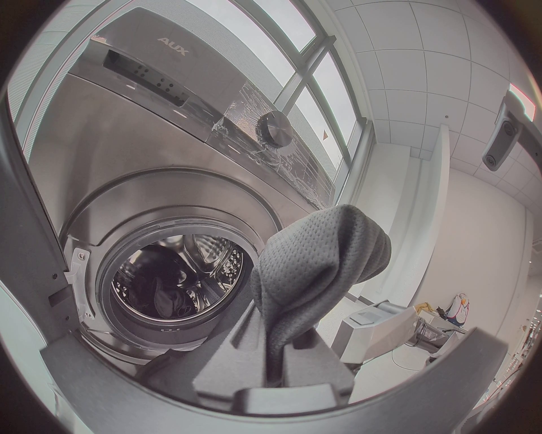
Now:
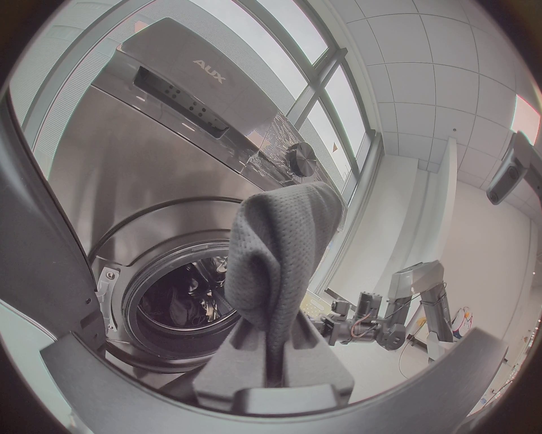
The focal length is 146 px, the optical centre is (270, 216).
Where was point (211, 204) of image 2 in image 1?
[176, 176]
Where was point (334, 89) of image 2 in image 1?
[323, 77]
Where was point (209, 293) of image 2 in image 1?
[198, 285]
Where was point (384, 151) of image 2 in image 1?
[375, 139]
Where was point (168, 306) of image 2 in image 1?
[152, 297]
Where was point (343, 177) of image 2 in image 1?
[335, 166]
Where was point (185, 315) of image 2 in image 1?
[171, 306]
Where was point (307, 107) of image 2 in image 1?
[295, 93]
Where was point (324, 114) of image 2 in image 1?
[312, 100]
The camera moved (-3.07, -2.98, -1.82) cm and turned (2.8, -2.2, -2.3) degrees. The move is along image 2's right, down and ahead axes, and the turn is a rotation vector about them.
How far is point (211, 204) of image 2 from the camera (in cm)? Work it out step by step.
In image 1: (176, 176)
Lens distortion: too large to triangulate
Estimated depth ≈ 18.4 cm
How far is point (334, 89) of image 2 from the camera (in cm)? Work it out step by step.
In image 1: (323, 77)
Lens distortion: too large to triangulate
Estimated depth ≈ 123.9 cm
